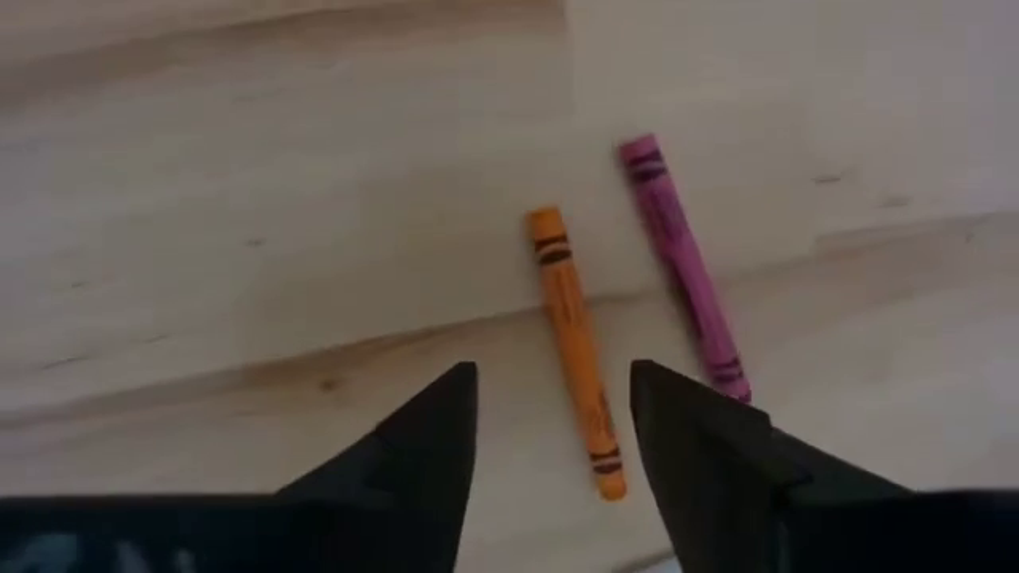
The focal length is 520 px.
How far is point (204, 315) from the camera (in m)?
0.126
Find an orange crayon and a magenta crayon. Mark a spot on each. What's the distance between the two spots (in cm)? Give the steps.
Orange crayon: pixel (561, 280), depth ≈ 13.2 cm
Magenta crayon: pixel (666, 225), depth ≈ 13.5 cm
Offset across the image ≈ 3.1 cm
Depth offset = 13.5 - 13.2 = 0.3 cm
Straight-line distance = √(offset across the image² + depth offset²) = √(3.1² + 0.3²) = 3.1 cm
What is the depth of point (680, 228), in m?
0.135
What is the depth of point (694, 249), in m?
0.137
